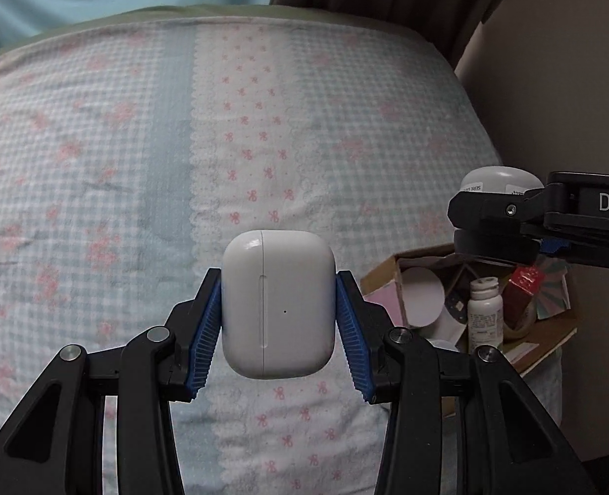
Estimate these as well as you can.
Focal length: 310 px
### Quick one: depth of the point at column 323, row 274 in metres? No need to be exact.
0.11

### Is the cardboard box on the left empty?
No, the cardboard box is on the right and has several items in it.

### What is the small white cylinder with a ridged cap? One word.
Bottle

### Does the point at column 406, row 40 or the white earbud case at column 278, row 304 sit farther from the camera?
point at column 406, row 40

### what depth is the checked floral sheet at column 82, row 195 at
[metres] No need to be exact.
0.33

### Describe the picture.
A black gripper with blue pads holds a rounded white case above a floral checked sheet, with a cardboard box of assorted items to the right.

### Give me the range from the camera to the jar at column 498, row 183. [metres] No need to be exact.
0.13

